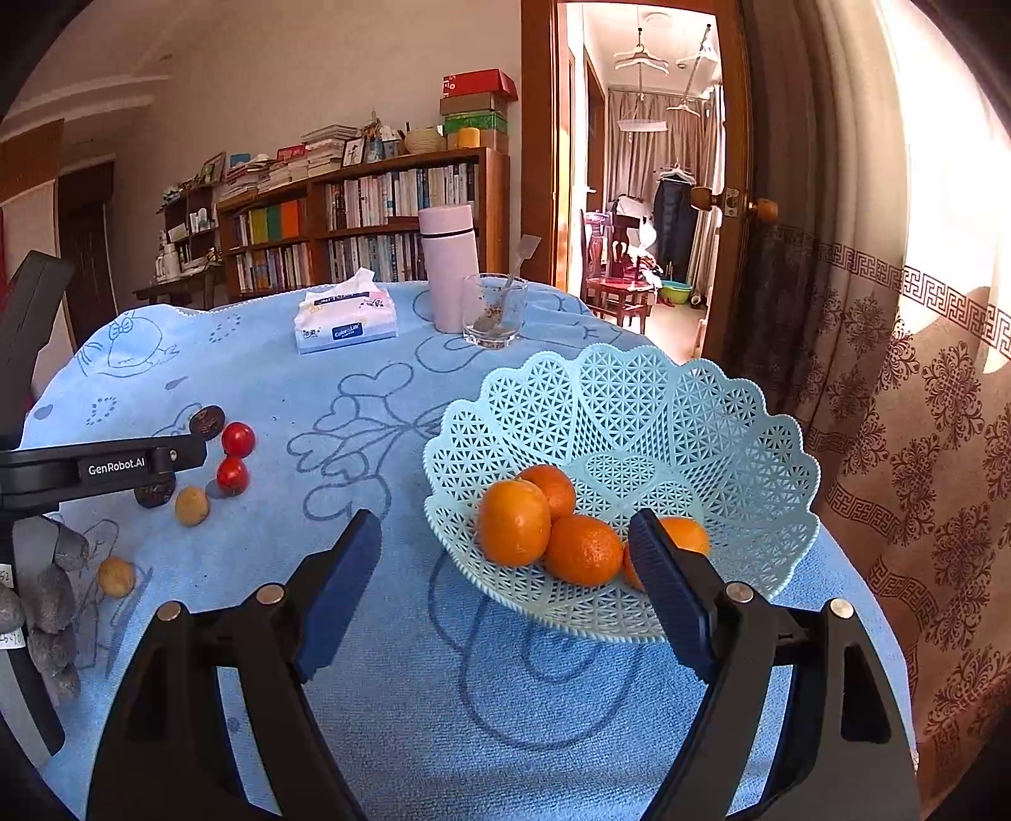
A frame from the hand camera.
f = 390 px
To stack the orange seen at 514,517 on top of the tissue pack, which way across the picture must the orange seen at 514,517 be moved, right or left?
left
Putting the tissue pack into the spot the orange seen at 514,517 currently occupies means moving it which way in the image, right or left?
right
If the left arm grips the tissue pack across its width and the right arm grips the orange seen at 514,517 the same way, which arm's gripper is open narrower, left arm or right arm?
right arm
If you resized a life-size image of the tissue pack to match the actual dimensions of the orange seen at 514,517, would you be enlarging it?
no
